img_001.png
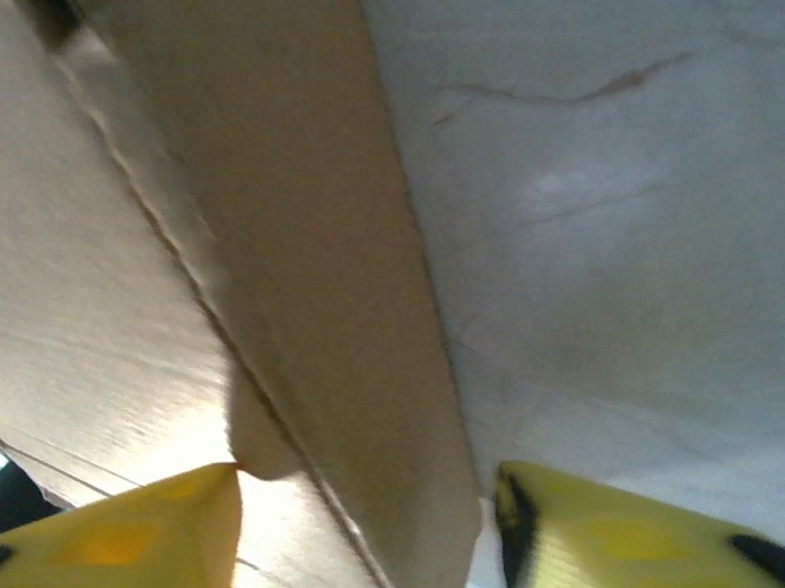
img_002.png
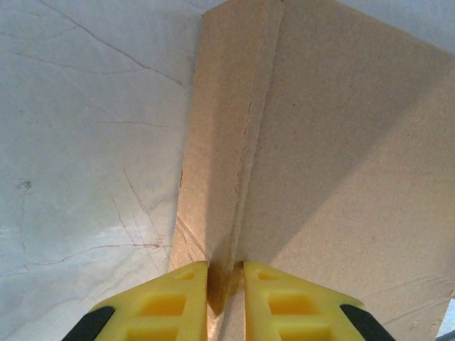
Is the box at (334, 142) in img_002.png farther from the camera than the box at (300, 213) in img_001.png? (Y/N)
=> Y
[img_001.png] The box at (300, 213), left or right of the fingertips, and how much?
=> 0.8 cm to the left
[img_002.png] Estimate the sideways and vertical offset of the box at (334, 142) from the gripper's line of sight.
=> 3.4 cm to the right, 4.2 cm up
